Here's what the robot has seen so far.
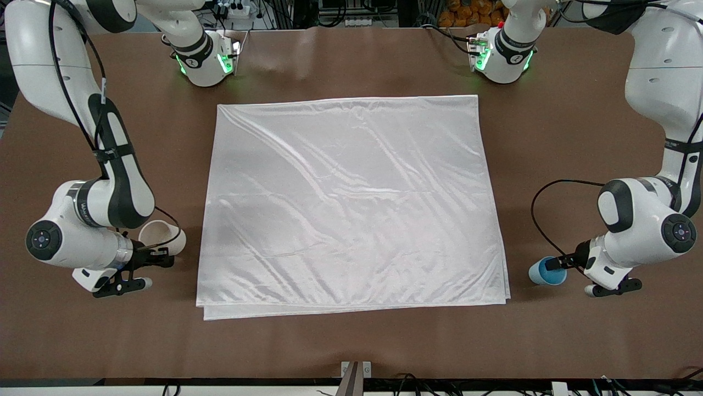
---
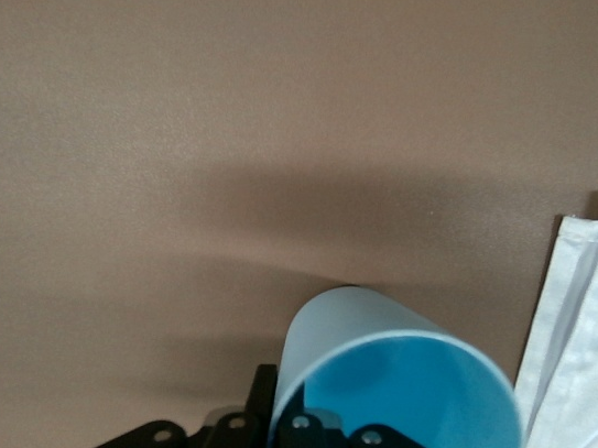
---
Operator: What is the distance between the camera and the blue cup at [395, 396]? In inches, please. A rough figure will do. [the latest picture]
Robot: That's 8 in.
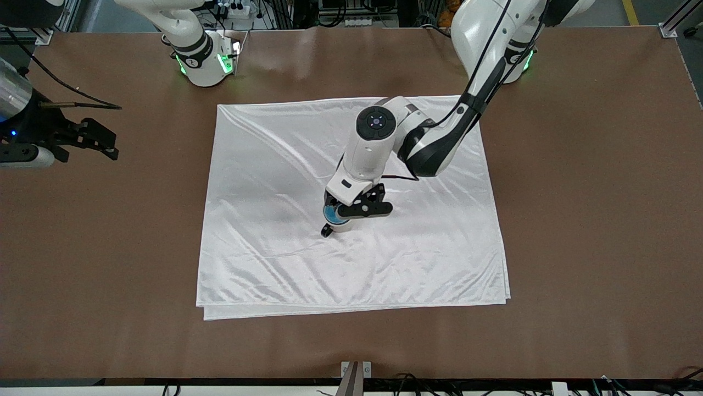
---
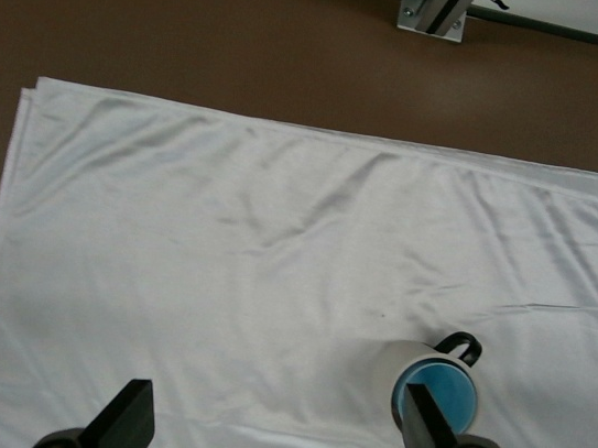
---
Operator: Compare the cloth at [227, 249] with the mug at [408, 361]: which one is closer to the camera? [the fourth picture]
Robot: The mug is closer.
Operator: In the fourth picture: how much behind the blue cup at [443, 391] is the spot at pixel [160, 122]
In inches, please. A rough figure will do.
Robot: Depth difference is 3 in.
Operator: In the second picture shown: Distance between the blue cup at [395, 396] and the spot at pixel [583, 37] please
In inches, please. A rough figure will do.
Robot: 7 in or so.
